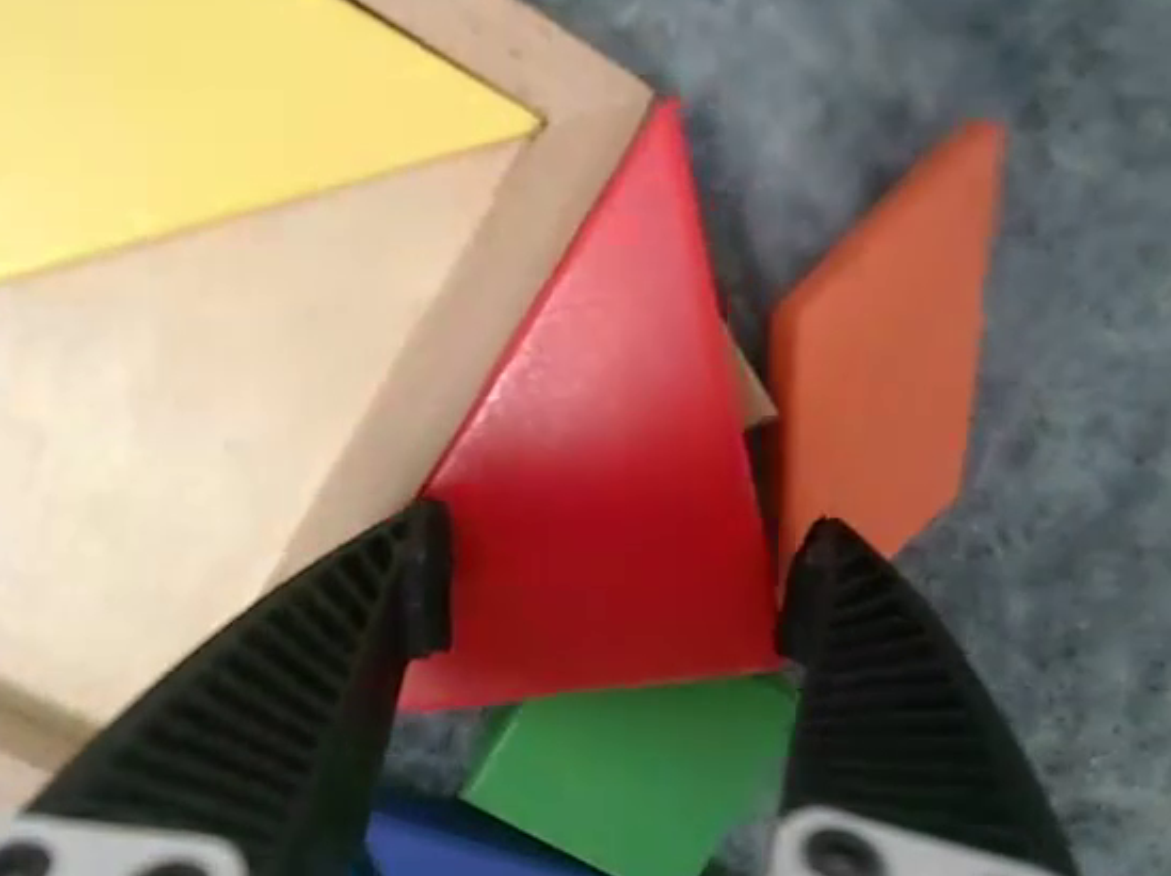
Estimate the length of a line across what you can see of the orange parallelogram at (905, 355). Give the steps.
Physical span ≈ 2.6 cm
Opposite edges: (771, 339), (978, 365)
Span in the image = √((978 − 771)² + (365 − 339)²) = 209 px
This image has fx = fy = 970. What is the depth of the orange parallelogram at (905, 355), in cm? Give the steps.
Distance = focal length × physical span ÷ span in the image = 970 × 2.6 ÷ 209 = 12.1 cm
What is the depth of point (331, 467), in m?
0.125
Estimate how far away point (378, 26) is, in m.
0.110
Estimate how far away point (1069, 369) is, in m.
0.134
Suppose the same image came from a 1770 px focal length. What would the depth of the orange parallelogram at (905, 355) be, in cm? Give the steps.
Distance = focal length × physical span ÷ span in the image = 1770 × 2.6 ÷ 209 = 22.0 cm
